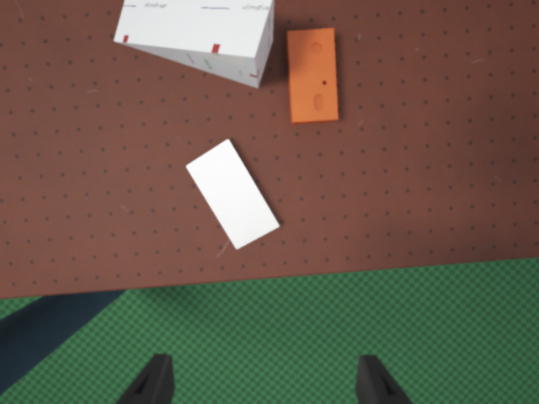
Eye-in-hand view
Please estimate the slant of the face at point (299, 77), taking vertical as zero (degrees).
90 deg

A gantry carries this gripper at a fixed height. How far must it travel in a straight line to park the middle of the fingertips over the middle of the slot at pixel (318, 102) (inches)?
6 inches

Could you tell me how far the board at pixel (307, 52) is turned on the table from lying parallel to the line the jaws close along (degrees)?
86 deg

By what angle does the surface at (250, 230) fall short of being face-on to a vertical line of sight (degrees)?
12 deg

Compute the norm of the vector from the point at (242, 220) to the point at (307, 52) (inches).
7 inches

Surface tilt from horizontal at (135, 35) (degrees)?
32 deg

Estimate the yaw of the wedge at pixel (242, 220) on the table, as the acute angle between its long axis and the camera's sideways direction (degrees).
60 deg

